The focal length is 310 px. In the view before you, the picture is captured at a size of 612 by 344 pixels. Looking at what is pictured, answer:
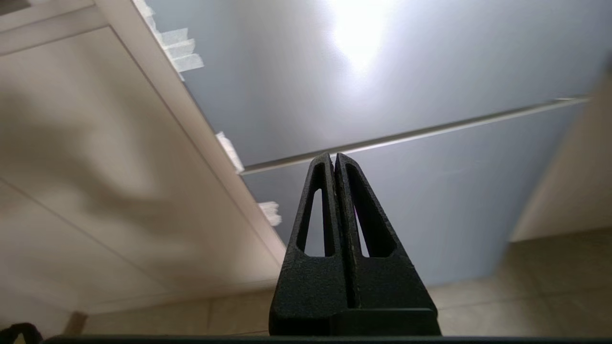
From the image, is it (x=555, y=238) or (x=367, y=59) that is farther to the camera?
(x=555, y=238)

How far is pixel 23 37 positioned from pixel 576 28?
832mm

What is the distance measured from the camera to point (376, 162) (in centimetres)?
63.1

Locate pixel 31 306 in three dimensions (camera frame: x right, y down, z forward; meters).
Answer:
(-1.096, 0.531, 1.209)

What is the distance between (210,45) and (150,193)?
1.656ft

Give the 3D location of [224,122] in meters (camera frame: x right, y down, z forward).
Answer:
(-0.144, -0.085, 0.528)

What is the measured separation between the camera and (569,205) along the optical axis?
0.957 m

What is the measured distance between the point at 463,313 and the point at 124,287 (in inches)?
49.98

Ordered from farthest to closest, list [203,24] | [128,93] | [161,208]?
1. [161,208]
2. [128,93]
3. [203,24]

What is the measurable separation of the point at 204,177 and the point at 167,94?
0.789 feet

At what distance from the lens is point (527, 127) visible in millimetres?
590

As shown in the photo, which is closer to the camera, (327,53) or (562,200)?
(327,53)

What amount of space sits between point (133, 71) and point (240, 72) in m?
0.212

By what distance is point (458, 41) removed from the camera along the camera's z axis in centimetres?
44.9

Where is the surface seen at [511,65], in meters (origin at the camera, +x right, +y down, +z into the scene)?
(0.319, -0.168, 0.485)

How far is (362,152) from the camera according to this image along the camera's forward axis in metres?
0.607

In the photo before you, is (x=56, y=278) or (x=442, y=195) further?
(x=56, y=278)

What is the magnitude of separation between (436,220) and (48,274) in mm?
1293

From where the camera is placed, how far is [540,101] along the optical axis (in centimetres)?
54.8

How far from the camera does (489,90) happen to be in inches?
20.47

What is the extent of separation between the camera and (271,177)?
64.0 centimetres

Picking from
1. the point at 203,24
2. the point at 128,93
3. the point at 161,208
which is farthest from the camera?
the point at 161,208

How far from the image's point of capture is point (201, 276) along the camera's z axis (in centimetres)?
117.1
